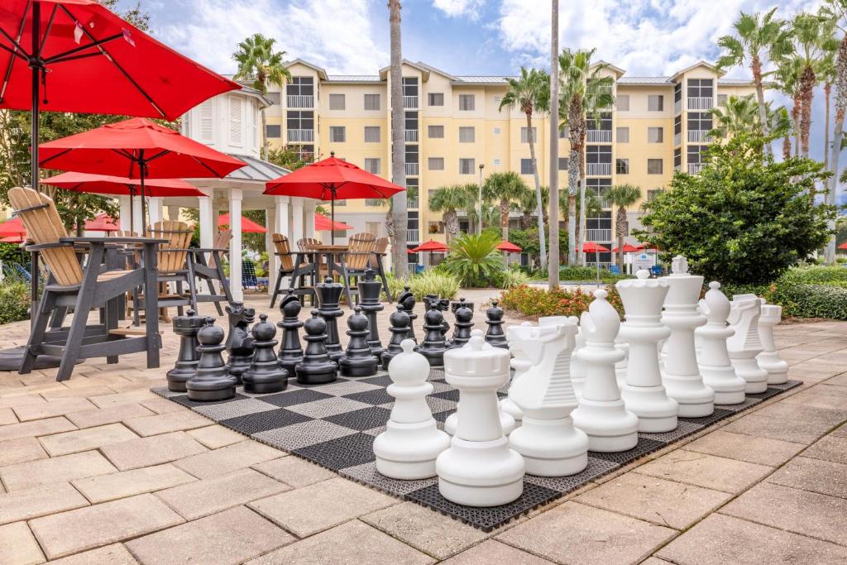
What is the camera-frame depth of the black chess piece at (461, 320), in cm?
405.1
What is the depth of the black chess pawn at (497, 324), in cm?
410.5
